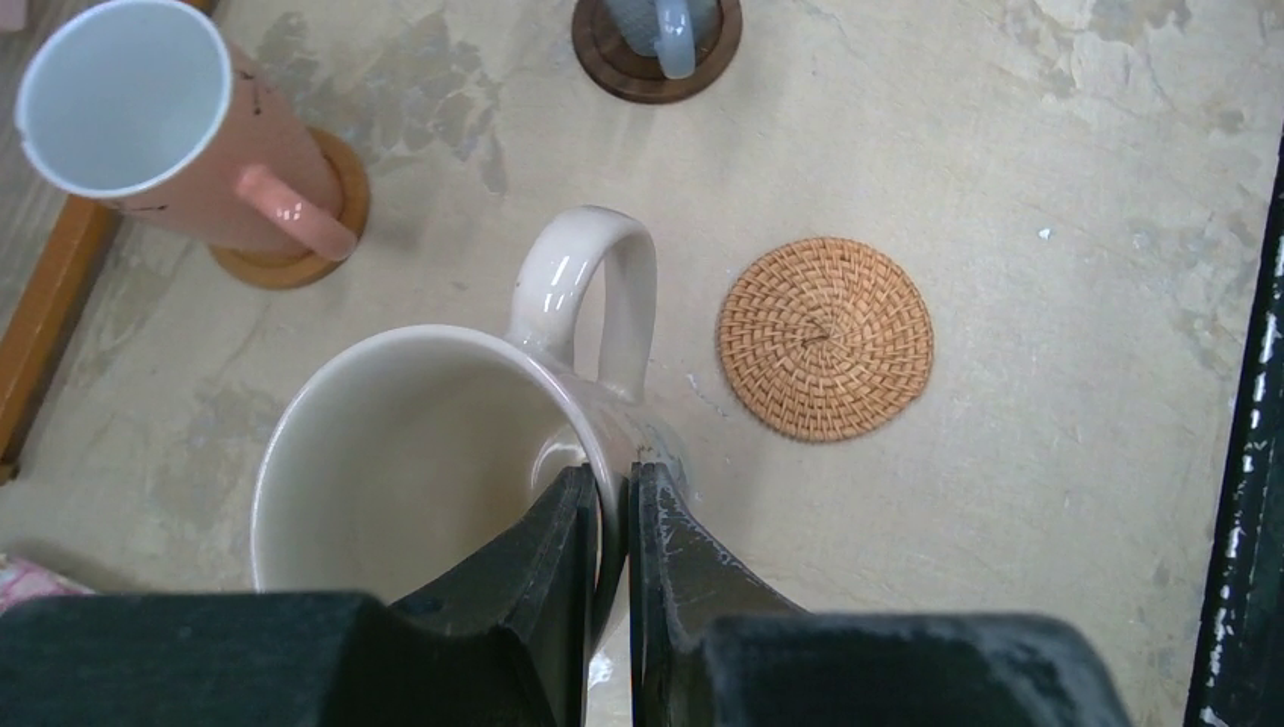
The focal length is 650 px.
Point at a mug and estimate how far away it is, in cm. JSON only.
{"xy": [162, 132], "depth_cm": 27.7}
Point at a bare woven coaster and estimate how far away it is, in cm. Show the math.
Position in the image: (822, 324)
Edges: (731, 385), (917, 292)
Span in pixels = √((917 − 731)² + (385 − 292)²) = 208 px
Physical span ≈ 9.9 cm
Distance from the camera = focal length × physical span ÷ span in pixels = 650 × 9.9 ÷ 208 = 30.9 cm
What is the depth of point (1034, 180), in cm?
31.7
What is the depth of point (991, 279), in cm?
31.0
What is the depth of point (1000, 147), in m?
0.321
